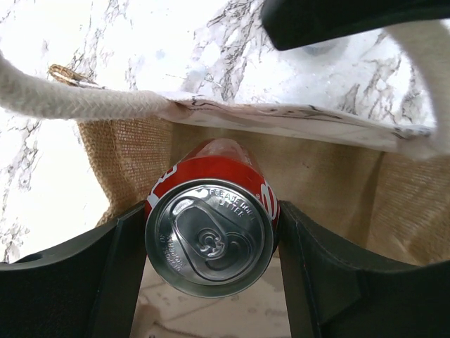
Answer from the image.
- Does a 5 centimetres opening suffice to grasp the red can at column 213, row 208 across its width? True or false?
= false
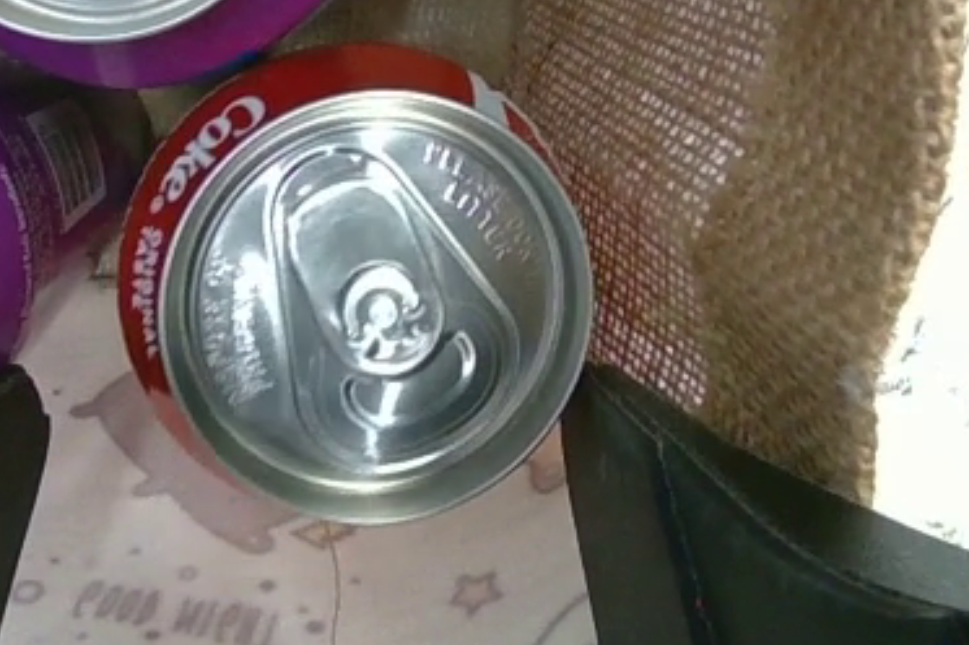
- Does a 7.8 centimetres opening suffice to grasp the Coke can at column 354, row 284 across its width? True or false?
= true
